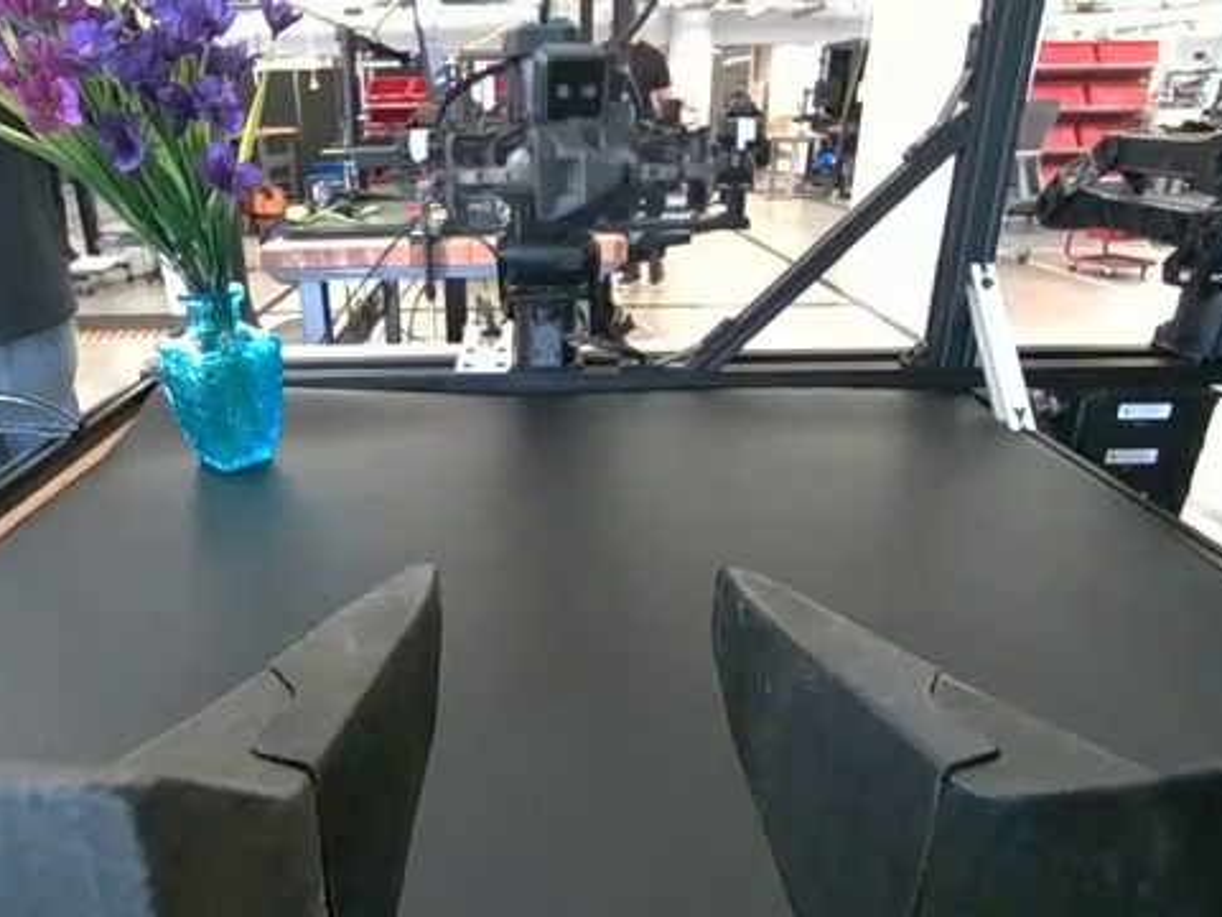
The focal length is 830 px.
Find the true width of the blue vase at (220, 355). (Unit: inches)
approx. 3.2 inches
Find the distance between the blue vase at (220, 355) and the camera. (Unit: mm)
approx. 579 millimeters
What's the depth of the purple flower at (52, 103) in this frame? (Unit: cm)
approx. 43.2 centimeters
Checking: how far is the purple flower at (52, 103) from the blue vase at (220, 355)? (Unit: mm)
approx. 190 millimeters
